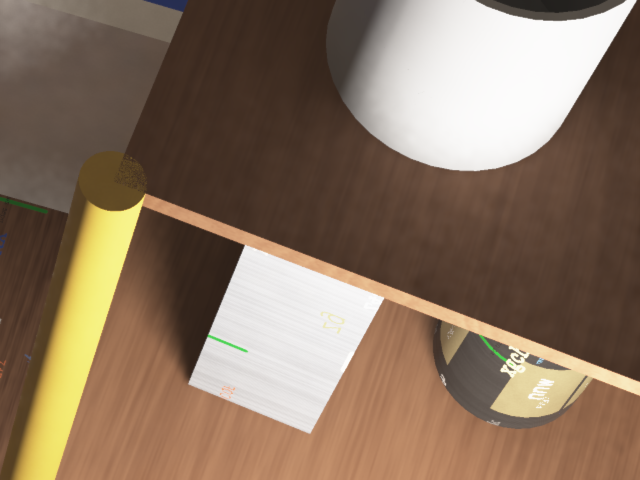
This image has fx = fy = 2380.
The spot at pixel x=119, y=146 lies at roughly 128.4cm from the camera.
The spot at pixel x=116, y=143 lies at roughly 128.2cm from the camera.
The spot at pixel x=462, y=388 lies at roughly 102.4cm from the camera.
